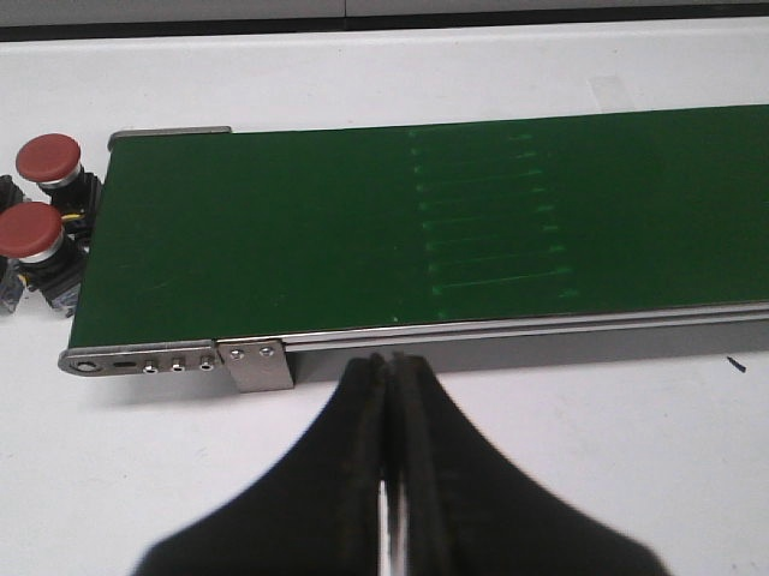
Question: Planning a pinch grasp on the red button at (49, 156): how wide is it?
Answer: The red button at (49, 156) measures 0.037 meters across.

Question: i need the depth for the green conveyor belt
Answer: The depth of the green conveyor belt is 0.346 meters.

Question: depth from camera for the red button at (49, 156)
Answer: The photo places the red button at (49, 156) at a depth of 0.366 meters.

